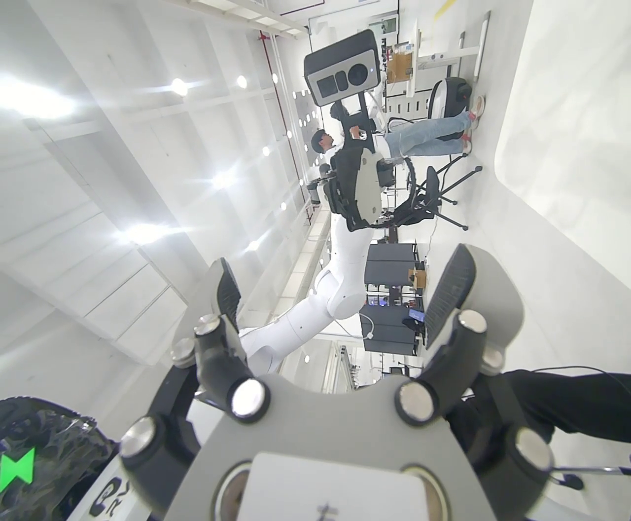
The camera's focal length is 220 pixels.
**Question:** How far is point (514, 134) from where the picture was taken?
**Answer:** 36 cm

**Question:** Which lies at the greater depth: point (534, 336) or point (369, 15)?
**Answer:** point (369, 15)

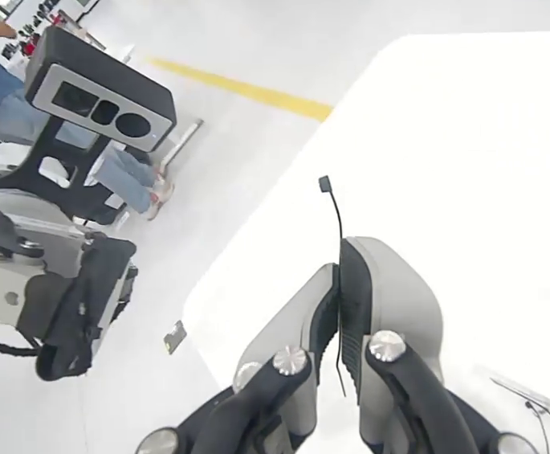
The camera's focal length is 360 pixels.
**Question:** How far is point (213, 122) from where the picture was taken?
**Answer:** 275 cm

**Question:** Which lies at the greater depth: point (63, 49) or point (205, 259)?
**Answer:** point (205, 259)

